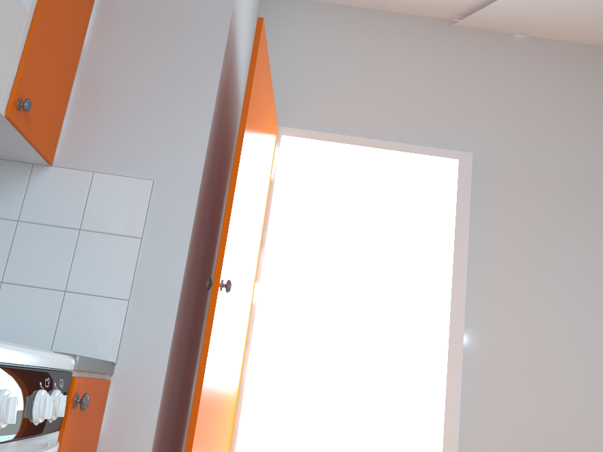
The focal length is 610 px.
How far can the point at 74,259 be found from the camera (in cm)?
176

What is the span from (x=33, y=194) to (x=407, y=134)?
5.85 ft

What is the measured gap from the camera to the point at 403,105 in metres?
2.98

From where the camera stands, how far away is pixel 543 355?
2708 millimetres

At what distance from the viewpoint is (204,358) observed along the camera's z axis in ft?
5.57

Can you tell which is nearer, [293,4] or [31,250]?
[31,250]

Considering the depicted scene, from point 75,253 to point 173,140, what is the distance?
46 centimetres

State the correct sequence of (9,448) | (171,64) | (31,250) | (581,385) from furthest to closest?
(581,385) → (171,64) → (31,250) → (9,448)

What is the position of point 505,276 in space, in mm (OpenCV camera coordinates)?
(925, 230, 2789)

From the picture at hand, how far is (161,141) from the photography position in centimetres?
188

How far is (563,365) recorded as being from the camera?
2.70 meters

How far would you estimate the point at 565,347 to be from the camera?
8.94 ft

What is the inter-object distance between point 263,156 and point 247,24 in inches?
24.1

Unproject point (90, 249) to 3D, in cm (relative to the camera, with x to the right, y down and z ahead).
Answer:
(-62, 7, 177)

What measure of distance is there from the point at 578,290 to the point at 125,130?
2.11 meters

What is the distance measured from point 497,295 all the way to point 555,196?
0.57m

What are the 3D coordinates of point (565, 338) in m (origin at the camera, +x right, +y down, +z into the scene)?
(1.17, 0.50, 2.74)

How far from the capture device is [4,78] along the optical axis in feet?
4.82

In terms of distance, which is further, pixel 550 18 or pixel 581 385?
pixel 550 18

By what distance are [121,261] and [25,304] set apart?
11.6 inches

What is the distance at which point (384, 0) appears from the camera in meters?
3.04

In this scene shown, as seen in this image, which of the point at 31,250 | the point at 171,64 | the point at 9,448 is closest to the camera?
the point at 9,448

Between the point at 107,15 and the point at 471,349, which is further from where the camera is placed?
the point at 471,349
